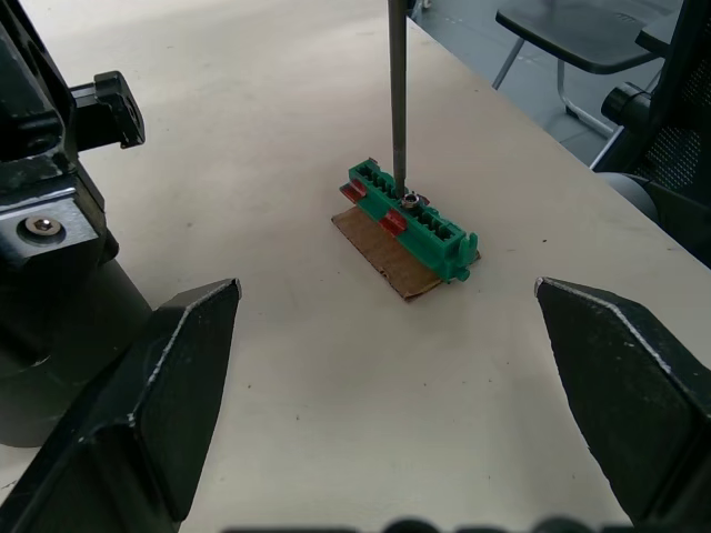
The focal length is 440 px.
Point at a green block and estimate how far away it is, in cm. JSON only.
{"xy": [442, 247], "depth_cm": 11.6}
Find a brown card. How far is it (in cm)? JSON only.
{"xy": [411, 278], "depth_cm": 12.1}
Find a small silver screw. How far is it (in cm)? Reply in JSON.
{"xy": [42, 227], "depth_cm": 6.3}
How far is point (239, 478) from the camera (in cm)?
9.2
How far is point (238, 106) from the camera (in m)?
0.187
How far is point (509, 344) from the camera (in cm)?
10.6
